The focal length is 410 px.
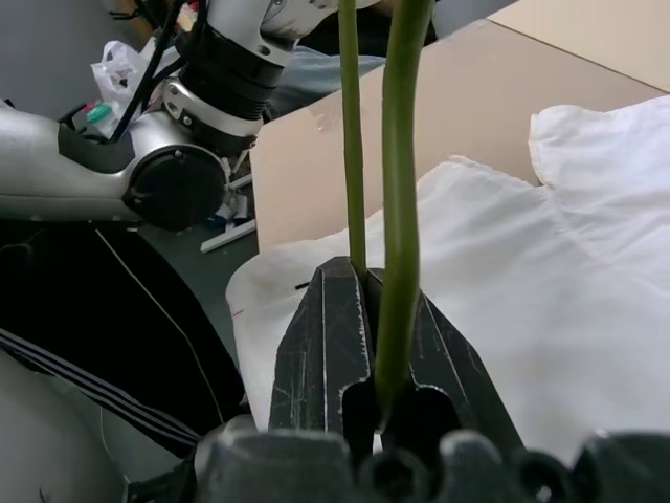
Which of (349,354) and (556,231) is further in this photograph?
(556,231)

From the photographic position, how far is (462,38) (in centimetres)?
55.4

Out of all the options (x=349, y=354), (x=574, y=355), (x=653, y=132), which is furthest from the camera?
(x=653, y=132)

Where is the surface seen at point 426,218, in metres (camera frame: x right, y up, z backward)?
(0.078, 0.025, -0.336)

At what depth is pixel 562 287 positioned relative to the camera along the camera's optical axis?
0.805 ft

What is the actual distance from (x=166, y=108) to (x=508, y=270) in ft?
0.823

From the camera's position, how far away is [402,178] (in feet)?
0.182

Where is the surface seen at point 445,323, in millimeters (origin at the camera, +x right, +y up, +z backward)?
(20, -13, -71)

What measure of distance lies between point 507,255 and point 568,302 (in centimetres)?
5.4

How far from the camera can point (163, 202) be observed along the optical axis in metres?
0.290

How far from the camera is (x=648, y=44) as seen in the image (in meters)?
0.381

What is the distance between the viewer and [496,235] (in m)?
0.296

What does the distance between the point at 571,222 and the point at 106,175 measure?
1.026 feet

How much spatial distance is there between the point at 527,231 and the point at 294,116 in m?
0.396

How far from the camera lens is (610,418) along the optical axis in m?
0.192

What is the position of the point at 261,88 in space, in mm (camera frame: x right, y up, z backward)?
(-44, 104, -268)

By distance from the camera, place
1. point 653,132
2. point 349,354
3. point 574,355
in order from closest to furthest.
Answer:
point 349,354 → point 574,355 → point 653,132

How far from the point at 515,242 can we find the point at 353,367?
258mm

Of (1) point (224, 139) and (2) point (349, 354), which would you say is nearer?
(2) point (349, 354)

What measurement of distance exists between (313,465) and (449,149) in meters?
0.384

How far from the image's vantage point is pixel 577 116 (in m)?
0.345

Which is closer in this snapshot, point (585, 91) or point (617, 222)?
point (617, 222)

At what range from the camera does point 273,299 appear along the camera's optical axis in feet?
1.097
